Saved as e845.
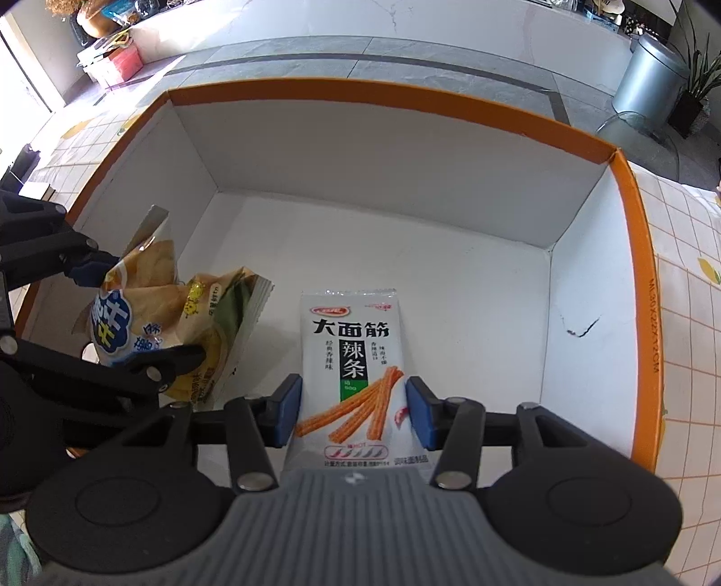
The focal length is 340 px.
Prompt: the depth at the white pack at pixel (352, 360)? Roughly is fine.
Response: 136 millimetres

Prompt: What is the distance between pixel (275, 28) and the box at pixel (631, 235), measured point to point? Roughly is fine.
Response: 1692 millimetres

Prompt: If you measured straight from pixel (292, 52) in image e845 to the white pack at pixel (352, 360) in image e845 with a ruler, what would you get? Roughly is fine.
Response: 1503 millimetres

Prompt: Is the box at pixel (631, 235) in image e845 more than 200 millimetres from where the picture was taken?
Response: no

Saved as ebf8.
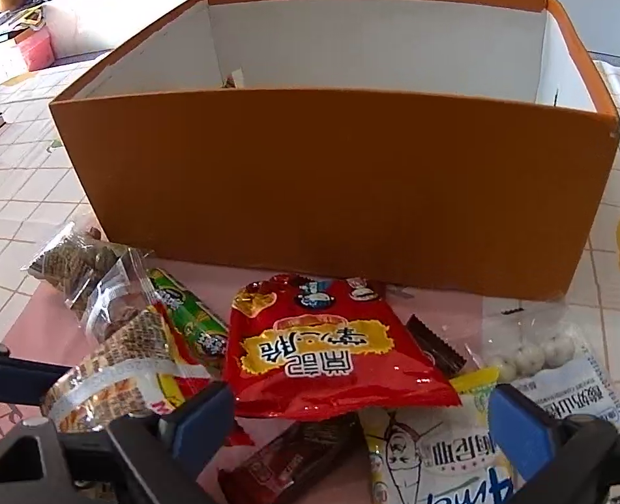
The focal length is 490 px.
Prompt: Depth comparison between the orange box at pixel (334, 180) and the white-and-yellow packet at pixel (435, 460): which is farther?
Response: the orange box

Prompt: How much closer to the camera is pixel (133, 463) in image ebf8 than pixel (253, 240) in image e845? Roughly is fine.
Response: 177 millimetres

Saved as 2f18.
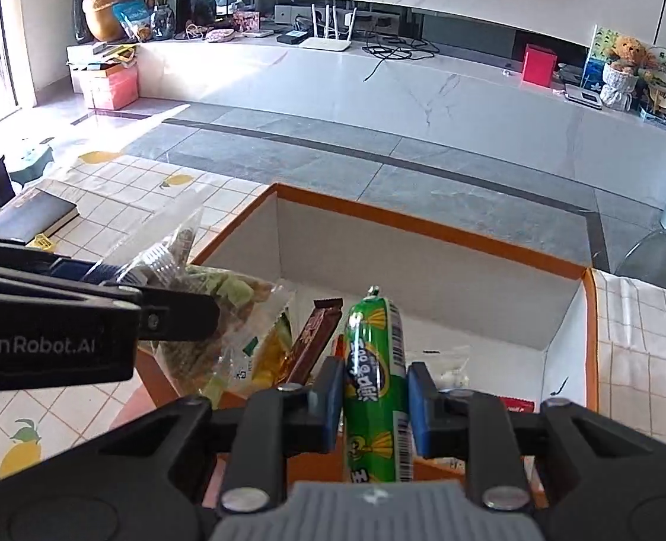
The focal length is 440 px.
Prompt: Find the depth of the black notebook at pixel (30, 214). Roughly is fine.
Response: 547 millimetres

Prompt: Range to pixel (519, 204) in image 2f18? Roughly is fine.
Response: 1367 millimetres

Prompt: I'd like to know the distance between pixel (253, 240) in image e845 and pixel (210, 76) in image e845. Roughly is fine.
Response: 1401 millimetres

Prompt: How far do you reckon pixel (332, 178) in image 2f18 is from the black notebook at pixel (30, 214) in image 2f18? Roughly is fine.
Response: 1041 millimetres

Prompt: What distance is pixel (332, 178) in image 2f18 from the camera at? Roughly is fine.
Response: 1458 millimetres

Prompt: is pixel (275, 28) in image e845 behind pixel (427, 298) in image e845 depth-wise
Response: yes

